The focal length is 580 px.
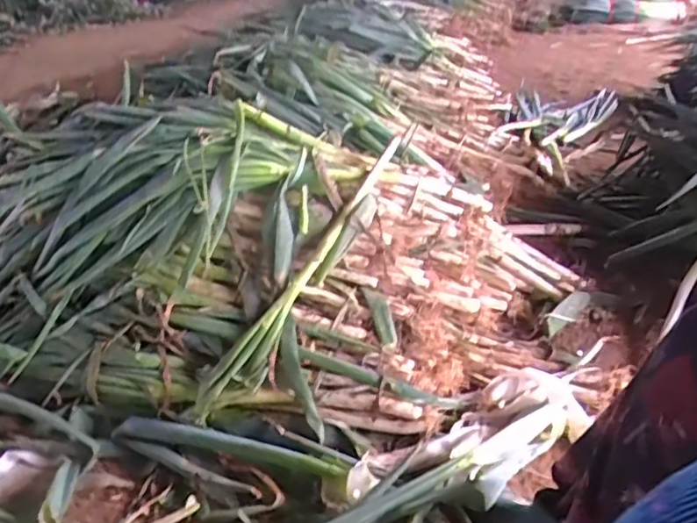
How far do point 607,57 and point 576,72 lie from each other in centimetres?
20.5

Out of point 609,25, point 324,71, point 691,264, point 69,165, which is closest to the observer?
point 69,165

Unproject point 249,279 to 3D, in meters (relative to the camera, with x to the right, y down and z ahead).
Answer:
(-0.197, 0.036, 1.146)

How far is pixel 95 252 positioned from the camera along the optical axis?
1.153 metres

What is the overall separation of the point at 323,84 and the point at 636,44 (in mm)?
1434

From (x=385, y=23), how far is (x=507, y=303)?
4.729 ft

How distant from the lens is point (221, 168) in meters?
1.127

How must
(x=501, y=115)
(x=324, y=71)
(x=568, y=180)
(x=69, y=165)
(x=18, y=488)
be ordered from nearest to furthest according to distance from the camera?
1. (x=18, y=488)
2. (x=69, y=165)
3. (x=324, y=71)
4. (x=568, y=180)
5. (x=501, y=115)

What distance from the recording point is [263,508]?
0.884 m

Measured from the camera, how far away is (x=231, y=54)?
1.651 meters

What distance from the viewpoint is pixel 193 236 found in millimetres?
1142

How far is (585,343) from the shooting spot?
1208 millimetres

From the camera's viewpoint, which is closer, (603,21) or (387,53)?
(387,53)

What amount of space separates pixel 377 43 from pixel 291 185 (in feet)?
3.903

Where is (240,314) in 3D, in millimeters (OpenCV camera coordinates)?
(-206, 101, 1093)

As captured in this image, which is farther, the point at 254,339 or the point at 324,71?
the point at 324,71

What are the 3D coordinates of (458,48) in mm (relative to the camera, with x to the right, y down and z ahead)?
(469, -906, 2449)

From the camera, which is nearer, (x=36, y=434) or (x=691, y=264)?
(x=36, y=434)

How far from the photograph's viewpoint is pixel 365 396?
102.4 cm

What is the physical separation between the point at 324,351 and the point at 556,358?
0.489m

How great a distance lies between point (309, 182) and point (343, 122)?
360mm

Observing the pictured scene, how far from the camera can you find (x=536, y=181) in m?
1.744

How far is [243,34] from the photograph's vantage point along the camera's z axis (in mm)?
2215
